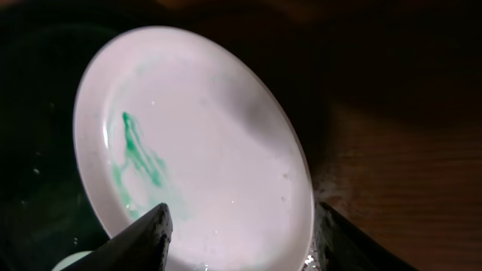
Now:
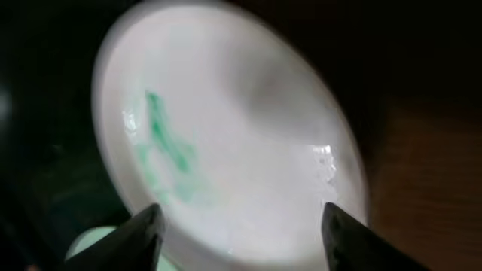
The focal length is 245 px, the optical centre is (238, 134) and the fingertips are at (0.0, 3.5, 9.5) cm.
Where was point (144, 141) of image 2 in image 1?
[119, 160]
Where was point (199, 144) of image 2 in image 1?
[172, 157]
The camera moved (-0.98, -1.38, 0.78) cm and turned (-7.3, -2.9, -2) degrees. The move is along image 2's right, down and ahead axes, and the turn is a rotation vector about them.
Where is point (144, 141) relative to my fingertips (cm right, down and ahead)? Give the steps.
In image 1: (119, 160)
Lens distortion: small
Corrected for the turn = (119, 160) rotated by (7.3, 2.9, 2) degrees = (134, 125)
Disparity in y = 125 - 141 = -16 px
Pixels from centre = 125 - 134 = -9 px
Depth = (focal length * move down - pixels from centre * move ahead) / disparity = (245 * (-1.38) - (-9) * 0.78) / (-16) = (-338.1 - (-7.02)) / (-16) = -331.08 / (-16) = 20.7 cm
Right of the camera = (x - centre x) * depth / focal length = (144 - 238) * 20.7 / 245 = -7.9 cm
Down from the camera = (y - centre y) * depth / focal length = (141 - 134) * 20.7 / 245 = 0.6 cm
From the fingertips = (right, down, depth) - fingertips = (-7.9, 0.6, 20.7) - (0.0, 3.5, 9.5) = (-7.9, -2.9, 11.2) cm
Is that point where the fingertips would close? no
